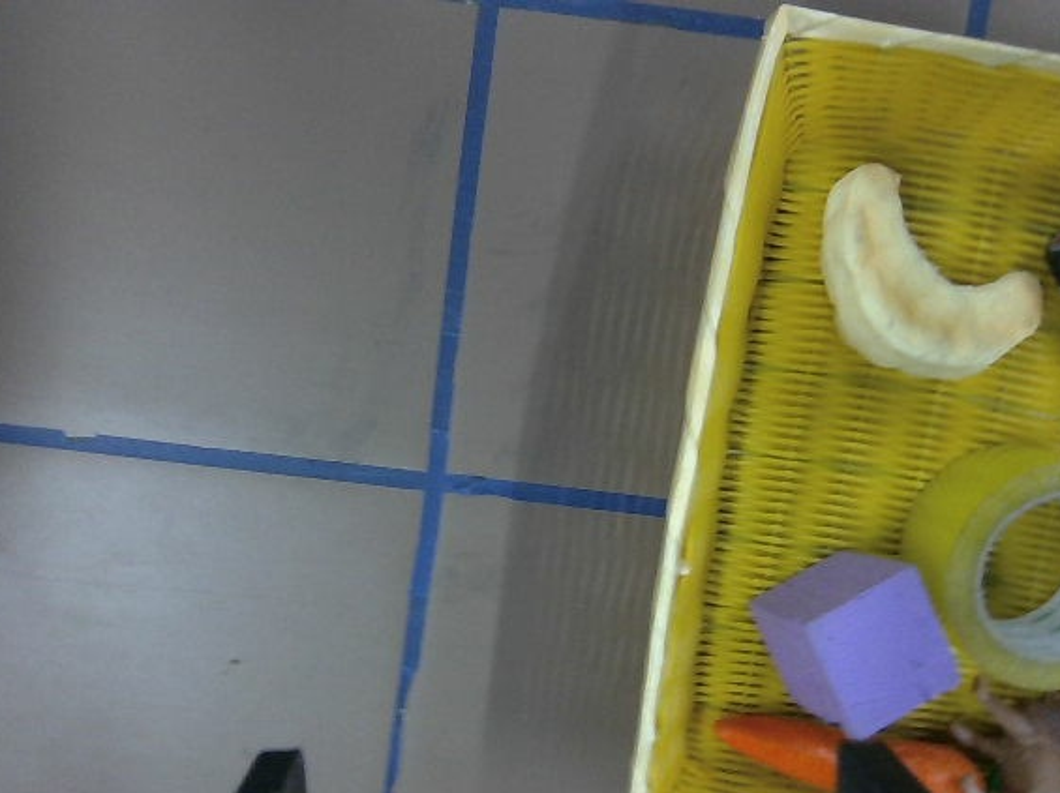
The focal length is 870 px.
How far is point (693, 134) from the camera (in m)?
0.428
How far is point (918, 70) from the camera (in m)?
0.374
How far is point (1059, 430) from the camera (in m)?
0.448
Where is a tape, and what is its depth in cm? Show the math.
Location: (1045, 647)
Endpoints: (999, 447), (999, 679)
Apparent size = 679 − 447 = 232 px
True size ≈ 11.3 cm
Distance = focal length × true size ÷ apparent size = 870 × 11.3 ÷ 232 = 42.4 cm
